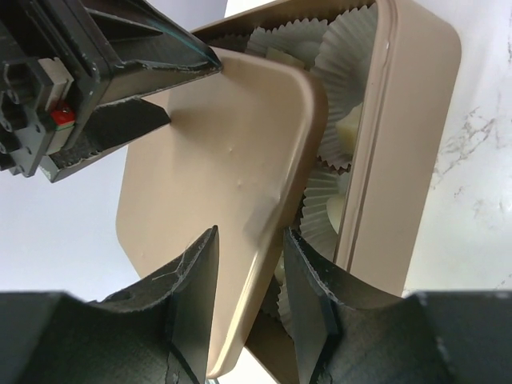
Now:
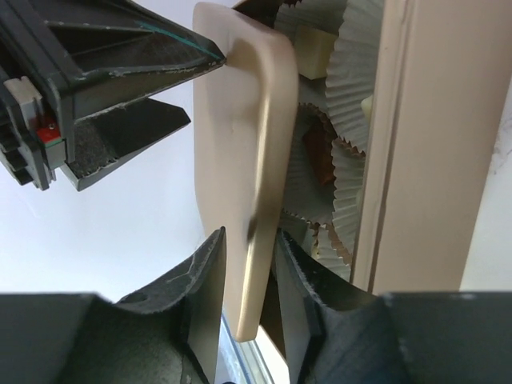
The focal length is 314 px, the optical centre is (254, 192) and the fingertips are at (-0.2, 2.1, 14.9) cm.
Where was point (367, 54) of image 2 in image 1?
[334, 82]
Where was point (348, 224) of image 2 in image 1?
[315, 229]
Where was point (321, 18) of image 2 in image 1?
[290, 45]
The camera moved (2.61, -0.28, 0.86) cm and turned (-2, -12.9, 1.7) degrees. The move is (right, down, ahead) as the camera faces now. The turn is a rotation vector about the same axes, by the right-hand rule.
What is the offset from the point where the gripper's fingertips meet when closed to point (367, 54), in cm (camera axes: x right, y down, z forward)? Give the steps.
Match in image 1: (334, 82)
Lens distortion: small
With the camera's turn undone = (334, 82) rotated by (2, 12.9, -1.7) degrees = (413, 55)
Shift in x = 413 − 367 = 46 px
Pixels from centre = 413 − 254 = 159 px
Depth = (focal length × move right − pixels from centre × move ahead) / shift = (314 × 2.61 − 159 × 0.86) / 46 = (819.54 − 136.74) / 46 = 682.8 / 46 = 14.8 cm
Right of the camera = (x − centre x) × depth / focal length = (367 − 254) × 14.8 / 314 = 5.3 cm
Down from the camera = (y − centre y) × depth / focal length = (54 − 192) × 14.8 / 314 = -6.5 cm
From the fingertips = (right, down, depth) − fingertips = (5.3, -6.5, 14.8) − (-0.2, 2.1, 14.9) = (5.5, -8.6, -0.1) cm
Is that point where the fingertips would close? no
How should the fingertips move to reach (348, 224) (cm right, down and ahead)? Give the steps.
Match in image 1: (315, 229)
Lens distortion: small
With the camera's turn undone = (315, 229) rotated by (2, 12.9, -1.7) degrees = (394, 217)
Shift in x = 394 − 348 = 46 px
Pixels from centre = 394 − 254 = 140 px
Depth = (focal length × move right − pixels from centre × move ahead) / shift = (314 × 2.61 − 140 × 0.86) / 46 = (819.54 − 120.4) / 46 = 699.14 / 46 = 15.2 cm
Right of the camera = (x − centre x) × depth / focal length = (348 − 254) × 15.2 / 314 = 4.6 cm
Down from the camera = (y − centre y) × depth / focal length = (224 − 192) × 15.2 / 314 = 1.5 cm
From the fingertips = (right, down, depth) − fingertips = (4.6, 1.5, 15.2) − (-0.2, 2.1, 14.9) = (4.8, -0.6, 0.3) cm
Is that point where the fingertips would close? maybe
